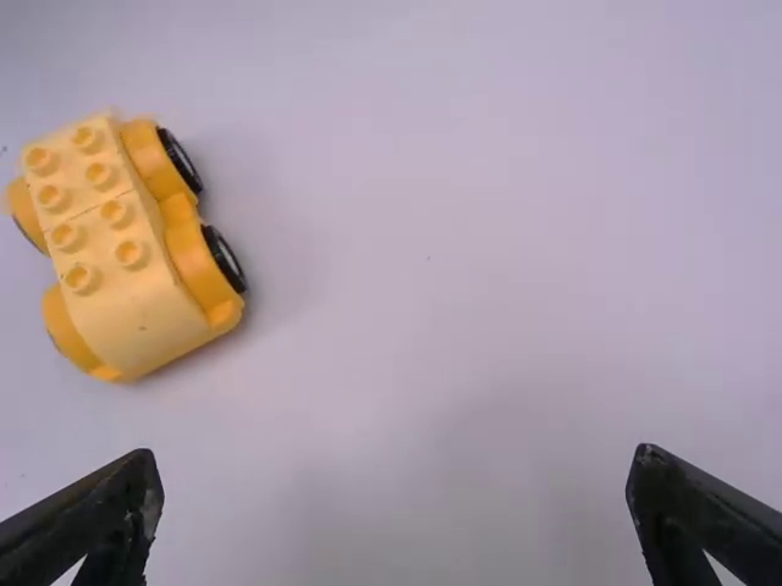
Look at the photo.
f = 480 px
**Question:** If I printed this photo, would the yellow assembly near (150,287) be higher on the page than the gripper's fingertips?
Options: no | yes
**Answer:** yes

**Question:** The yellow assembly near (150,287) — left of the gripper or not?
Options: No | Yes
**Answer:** Yes

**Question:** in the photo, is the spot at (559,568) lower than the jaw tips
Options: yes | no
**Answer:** yes

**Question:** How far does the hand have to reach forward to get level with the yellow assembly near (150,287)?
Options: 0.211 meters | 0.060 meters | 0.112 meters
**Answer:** 0.060 meters

